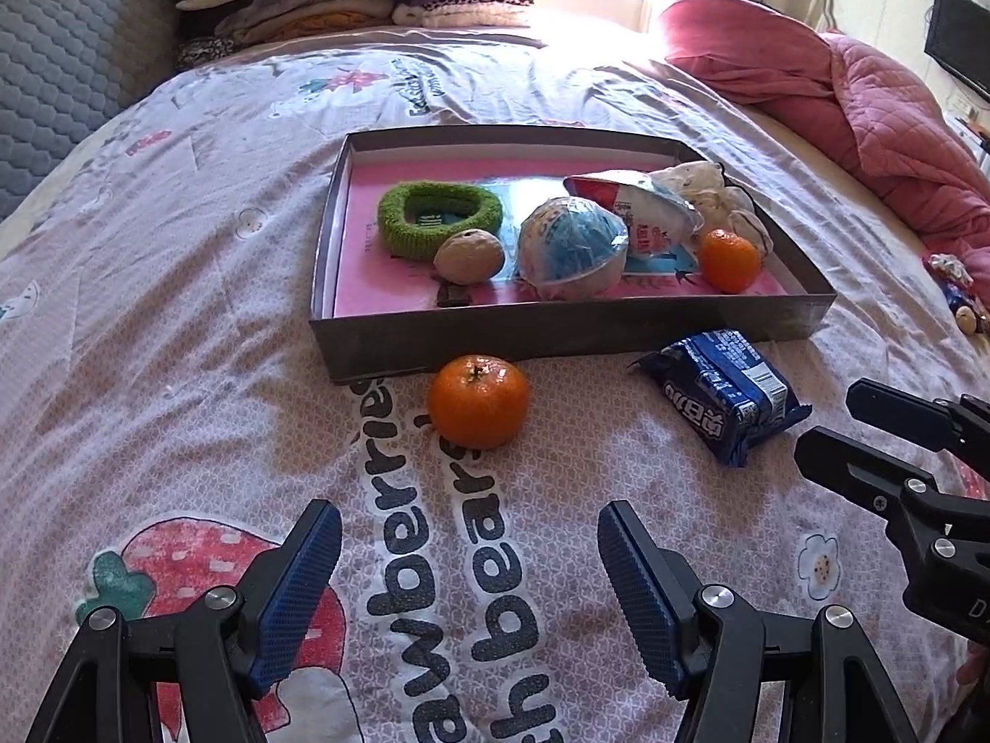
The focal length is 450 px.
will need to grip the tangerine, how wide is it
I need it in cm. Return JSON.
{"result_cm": 3.8}
